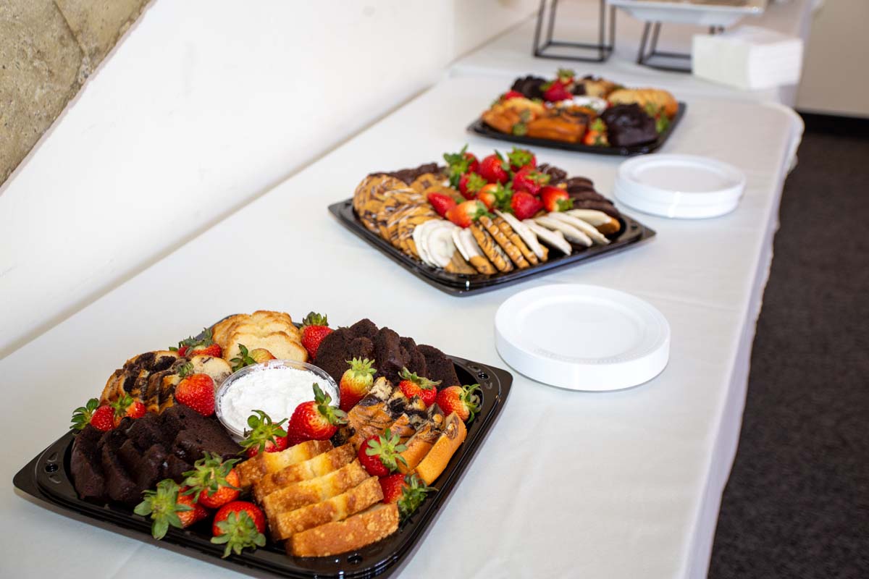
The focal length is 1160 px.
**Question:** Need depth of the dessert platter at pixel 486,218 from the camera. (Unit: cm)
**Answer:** 142.3 centimeters

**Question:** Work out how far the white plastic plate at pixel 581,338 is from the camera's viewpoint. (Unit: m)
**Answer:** 1.274 meters

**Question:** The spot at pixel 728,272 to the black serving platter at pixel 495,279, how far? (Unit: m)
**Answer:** 0.307 meters

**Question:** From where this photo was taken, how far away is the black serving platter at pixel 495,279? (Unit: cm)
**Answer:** 137.7 centimeters

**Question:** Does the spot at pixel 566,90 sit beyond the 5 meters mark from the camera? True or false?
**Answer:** False

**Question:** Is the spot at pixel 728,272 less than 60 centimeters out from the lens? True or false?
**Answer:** False

